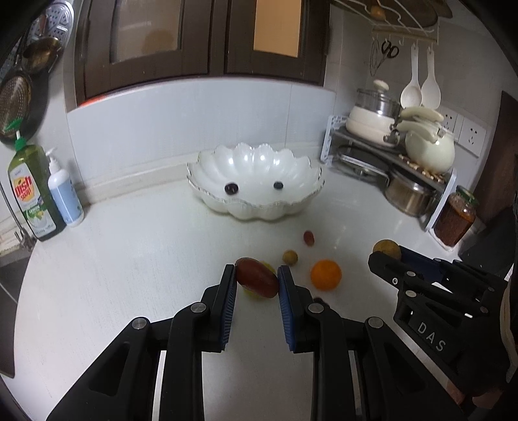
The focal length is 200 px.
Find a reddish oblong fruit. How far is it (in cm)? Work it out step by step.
Location: (257, 278)
Opposite edges: (249, 291), (264, 264)
Size in the image = sqrt((264 - 249)^2 + (291 - 264)^2) = 31 px
Actual size ≈ 1.9 cm
Depth = focal length * actual size / size in the image = 200 * 1.9 / 31 = 12.3 cm
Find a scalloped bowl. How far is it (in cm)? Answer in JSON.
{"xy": [256, 207], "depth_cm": 30.9}
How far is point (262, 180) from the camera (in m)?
0.484
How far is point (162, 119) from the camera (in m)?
0.386
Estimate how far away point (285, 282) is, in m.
0.098
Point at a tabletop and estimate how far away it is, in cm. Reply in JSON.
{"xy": [129, 246], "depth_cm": 30.2}
